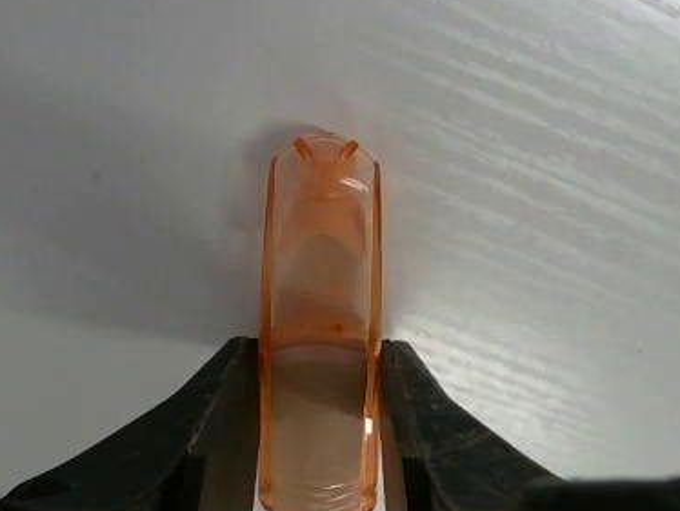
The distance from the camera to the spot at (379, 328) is 5.6 inches.
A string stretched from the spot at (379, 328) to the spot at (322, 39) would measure 2.2 inches.
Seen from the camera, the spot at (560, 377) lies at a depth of 6.3 inches.
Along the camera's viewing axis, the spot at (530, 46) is 5.2 inches out.
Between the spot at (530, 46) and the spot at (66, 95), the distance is 3.3 inches.
